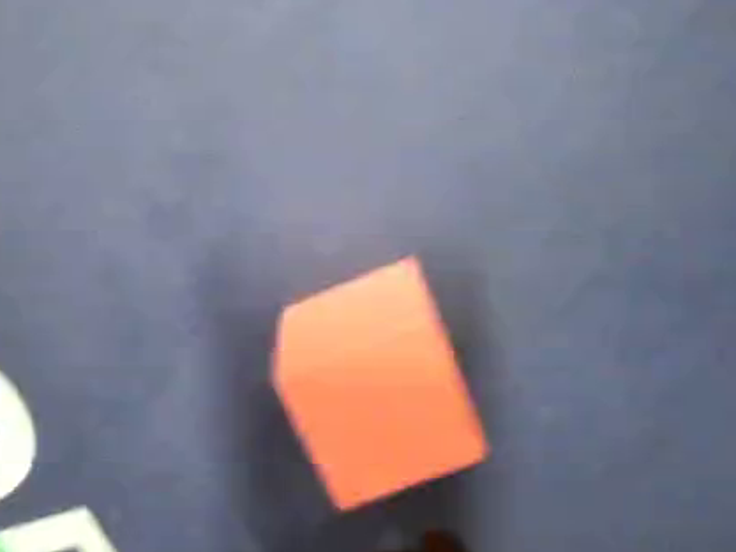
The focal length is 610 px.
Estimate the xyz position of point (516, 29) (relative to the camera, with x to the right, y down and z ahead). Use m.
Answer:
(0.020, -0.034, 0.088)

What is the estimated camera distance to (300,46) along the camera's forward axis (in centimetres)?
8.7

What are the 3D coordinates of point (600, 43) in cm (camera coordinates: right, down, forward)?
(3.2, -3.2, 8.9)

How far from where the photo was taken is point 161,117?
90mm

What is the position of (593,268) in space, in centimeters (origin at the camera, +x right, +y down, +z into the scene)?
(3.7, -0.1, 10.2)

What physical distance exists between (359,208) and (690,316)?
0.06m

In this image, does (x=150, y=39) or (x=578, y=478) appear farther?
(x=578, y=478)

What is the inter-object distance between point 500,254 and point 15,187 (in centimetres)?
7.6

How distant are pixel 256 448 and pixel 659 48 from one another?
9.2cm

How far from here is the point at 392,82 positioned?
0.09m

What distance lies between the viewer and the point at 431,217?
0.10 meters

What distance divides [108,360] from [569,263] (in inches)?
3.13

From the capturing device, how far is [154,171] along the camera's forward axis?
9.3 centimetres

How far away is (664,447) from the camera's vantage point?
0.382 ft

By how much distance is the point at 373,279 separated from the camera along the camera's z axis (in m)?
0.10

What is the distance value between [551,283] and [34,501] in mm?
105

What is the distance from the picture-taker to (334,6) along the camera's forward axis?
0.09 metres

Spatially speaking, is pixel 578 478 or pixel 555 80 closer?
pixel 555 80

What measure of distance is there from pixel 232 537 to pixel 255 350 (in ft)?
0.14

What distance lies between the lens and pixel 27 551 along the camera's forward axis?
0.393 feet
